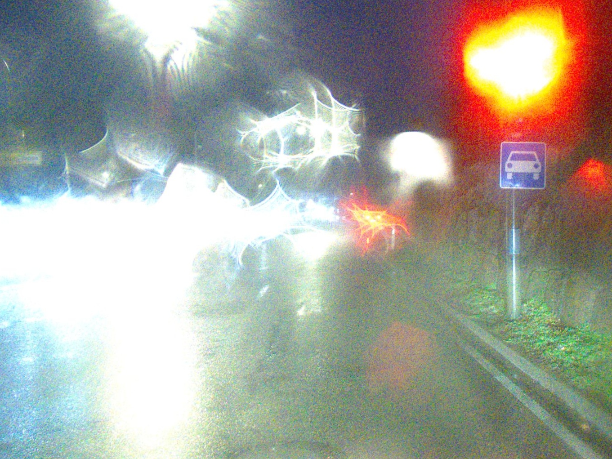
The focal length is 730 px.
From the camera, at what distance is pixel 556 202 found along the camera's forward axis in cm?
953

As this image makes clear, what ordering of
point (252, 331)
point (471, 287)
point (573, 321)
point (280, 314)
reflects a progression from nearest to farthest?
point (573, 321), point (252, 331), point (280, 314), point (471, 287)

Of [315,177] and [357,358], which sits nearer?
[357,358]

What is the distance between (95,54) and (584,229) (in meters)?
14.1

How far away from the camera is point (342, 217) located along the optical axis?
2781 inches

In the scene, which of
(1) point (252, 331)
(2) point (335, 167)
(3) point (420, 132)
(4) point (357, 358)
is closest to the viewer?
(4) point (357, 358)

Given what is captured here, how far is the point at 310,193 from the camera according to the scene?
232 ft

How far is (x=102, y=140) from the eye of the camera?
766 inches

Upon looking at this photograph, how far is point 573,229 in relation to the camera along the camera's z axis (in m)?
9.49

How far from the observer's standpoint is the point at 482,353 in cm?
809

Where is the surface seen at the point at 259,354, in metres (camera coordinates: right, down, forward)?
(-0.52, 1.32, 8.13)

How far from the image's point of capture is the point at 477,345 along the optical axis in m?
8.90

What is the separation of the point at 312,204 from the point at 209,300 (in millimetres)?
57998

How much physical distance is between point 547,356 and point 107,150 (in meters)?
14.8

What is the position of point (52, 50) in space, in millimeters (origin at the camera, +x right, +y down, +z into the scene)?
(-6515, -4385, 18945)

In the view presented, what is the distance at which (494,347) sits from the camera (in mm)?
9134

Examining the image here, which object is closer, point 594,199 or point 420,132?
point 594,199

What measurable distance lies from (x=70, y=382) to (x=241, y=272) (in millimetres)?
12532

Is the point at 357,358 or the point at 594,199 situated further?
the point at 594,199

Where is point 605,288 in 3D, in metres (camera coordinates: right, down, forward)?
(3.41, 0.64, 8.10)

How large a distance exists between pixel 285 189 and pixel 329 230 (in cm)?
571

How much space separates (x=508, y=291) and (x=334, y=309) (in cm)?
286

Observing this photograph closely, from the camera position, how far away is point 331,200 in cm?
7070
